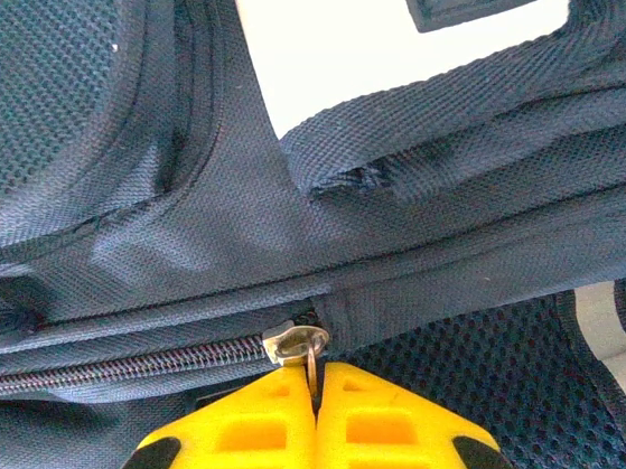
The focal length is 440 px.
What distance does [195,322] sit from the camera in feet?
0.33

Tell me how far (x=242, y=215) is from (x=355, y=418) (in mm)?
45

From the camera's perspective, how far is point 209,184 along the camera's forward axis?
0.299 feet

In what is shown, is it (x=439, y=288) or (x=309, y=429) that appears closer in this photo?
(x=309, y=429)

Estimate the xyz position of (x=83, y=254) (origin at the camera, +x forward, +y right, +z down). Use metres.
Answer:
(0.095, -0.050, 0.004)

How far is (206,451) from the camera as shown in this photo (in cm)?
6.2

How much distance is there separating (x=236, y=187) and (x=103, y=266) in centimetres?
3.5

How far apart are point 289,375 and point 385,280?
0.03 metres

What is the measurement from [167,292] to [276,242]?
0.03 meters

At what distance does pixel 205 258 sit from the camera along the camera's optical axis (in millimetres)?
95

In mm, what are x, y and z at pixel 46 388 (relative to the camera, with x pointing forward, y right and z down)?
(103, -63, 36)

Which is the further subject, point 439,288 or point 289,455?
point 439,288

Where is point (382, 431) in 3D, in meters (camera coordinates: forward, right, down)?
(0.073, 0.012, 0.033)

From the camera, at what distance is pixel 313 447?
0.208 ft

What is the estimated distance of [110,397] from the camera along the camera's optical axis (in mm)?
104

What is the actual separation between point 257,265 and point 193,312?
18 millimetres

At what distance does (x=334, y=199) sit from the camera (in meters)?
0.09

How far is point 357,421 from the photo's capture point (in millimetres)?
71

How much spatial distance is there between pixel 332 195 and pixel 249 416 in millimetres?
45

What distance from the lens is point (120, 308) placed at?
0.322ft

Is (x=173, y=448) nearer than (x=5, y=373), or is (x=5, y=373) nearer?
(x=173, y=448)
